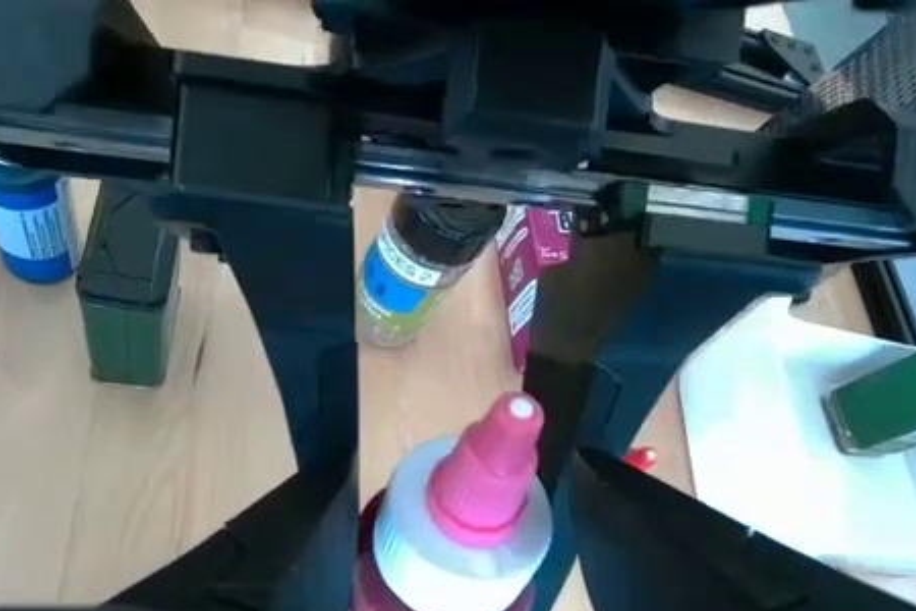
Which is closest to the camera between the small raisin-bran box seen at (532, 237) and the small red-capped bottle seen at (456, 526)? the small red-capped bottle
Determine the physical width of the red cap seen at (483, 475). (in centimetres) 1.2 centimetres
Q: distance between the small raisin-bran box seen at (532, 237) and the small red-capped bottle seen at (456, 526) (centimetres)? 28.9 centimetres
